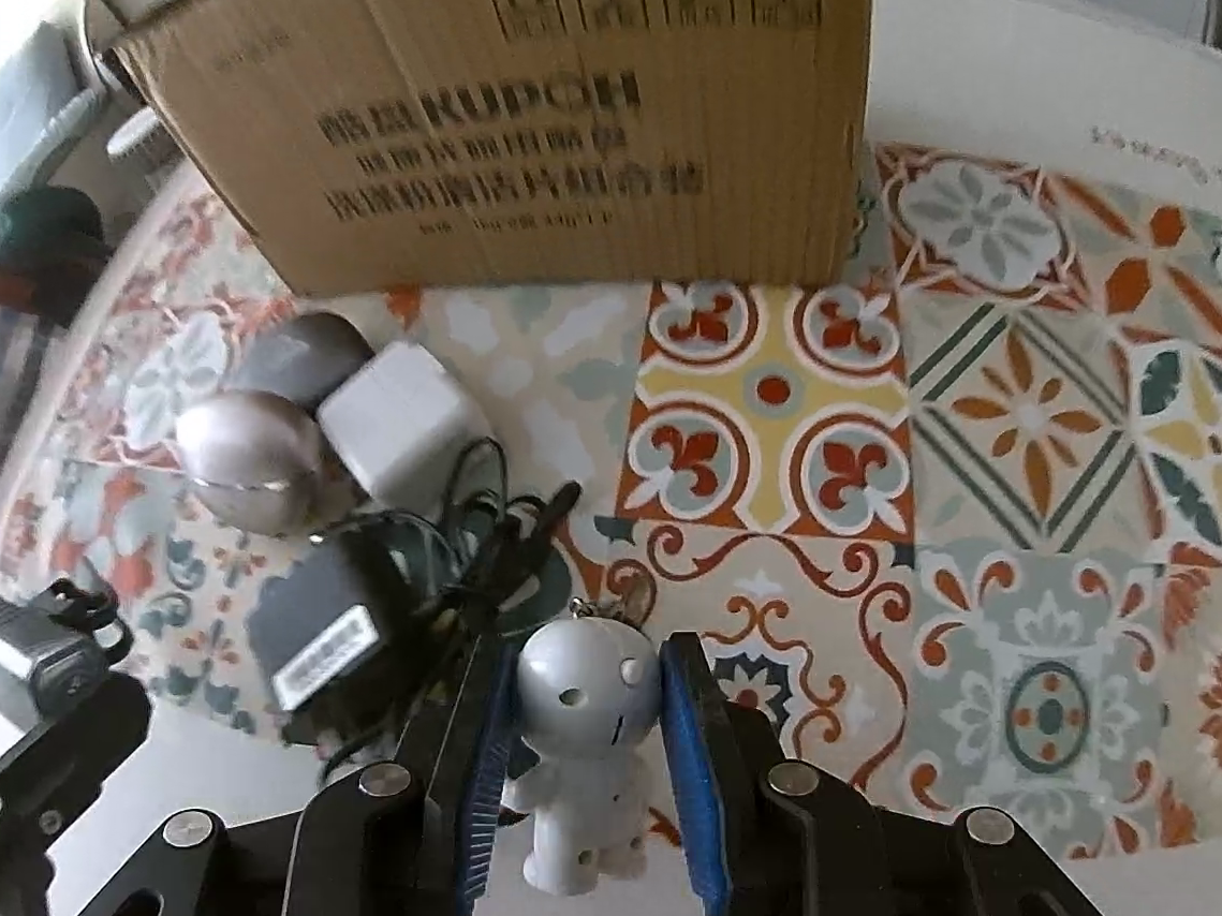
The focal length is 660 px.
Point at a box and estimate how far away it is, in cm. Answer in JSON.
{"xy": [578, 52], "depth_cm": 14.4}
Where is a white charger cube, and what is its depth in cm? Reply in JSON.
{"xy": [400, 424], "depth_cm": 19.3}
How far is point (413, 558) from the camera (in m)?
0.20
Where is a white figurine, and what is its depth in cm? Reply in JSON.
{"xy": [585, 670], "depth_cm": 10.0}
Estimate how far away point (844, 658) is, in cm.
16.6
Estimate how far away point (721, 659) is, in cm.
17.3
